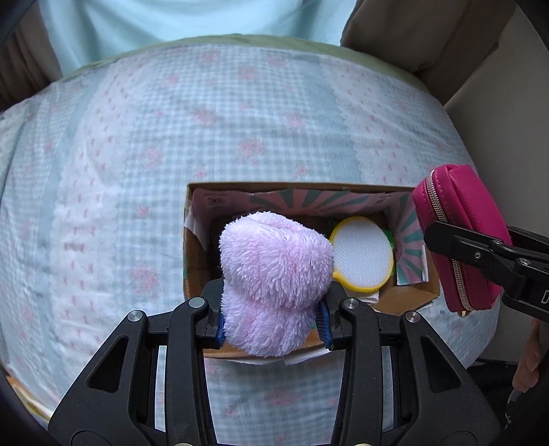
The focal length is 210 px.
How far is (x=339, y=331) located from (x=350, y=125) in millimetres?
425

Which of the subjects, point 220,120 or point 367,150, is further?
point 367,150

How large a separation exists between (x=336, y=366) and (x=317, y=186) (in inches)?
10.86

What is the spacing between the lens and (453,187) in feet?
0.29

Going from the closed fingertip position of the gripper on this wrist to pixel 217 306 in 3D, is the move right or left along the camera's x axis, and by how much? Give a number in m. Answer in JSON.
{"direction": "left", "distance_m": 0.024}

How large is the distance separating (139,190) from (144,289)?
15.3 centimetres

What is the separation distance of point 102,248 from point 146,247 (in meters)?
0.09

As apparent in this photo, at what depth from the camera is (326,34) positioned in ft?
2.07

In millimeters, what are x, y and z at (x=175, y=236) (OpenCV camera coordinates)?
(-142, 38, 278)

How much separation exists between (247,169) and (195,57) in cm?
35.4

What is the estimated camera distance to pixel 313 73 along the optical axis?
1.420 ft

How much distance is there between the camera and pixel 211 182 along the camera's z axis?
8.23 inches

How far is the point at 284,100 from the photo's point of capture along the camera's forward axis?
39.0cm

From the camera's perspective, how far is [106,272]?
0.782 feet

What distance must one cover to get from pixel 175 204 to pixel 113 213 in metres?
0.12

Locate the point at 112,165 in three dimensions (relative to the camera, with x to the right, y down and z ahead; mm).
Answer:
(-291, -79, 290)

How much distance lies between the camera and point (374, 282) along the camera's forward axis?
0.834 ft

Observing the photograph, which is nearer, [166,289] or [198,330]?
[198,330]

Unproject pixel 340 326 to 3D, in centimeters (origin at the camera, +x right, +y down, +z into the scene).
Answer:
(2.5, 4.5, 6.9)

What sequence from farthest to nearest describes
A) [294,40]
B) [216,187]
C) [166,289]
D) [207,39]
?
[294,40] > [207,39] > [166,289] > [216,187]

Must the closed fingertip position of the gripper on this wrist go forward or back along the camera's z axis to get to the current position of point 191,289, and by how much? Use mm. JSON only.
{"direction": "forward", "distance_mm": 46}

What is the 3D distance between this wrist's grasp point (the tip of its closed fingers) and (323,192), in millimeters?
138

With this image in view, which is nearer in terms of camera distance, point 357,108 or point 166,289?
point 166,289

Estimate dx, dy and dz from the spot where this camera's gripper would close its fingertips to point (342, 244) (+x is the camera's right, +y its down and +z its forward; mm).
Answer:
(91, 11, 141)

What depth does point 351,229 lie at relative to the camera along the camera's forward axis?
0.28 m

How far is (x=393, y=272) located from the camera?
1.007 feet

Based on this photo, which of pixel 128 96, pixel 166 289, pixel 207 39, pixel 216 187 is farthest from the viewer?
pixel 207 39
